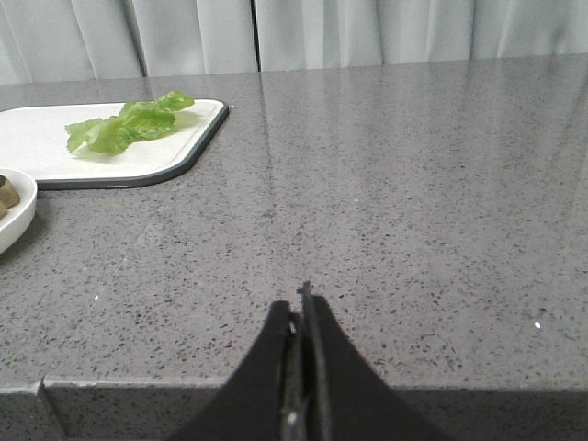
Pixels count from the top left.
Where does the plate at (x=19, y=216) sit, left or right, with respect to the gripper?
For the plate at (x=19, y=216), it's left.

Tell me whether the jaws would still fall short of the plate at (x=19, y=216) once pushed 30 cm along their axis. (yes/no)
no

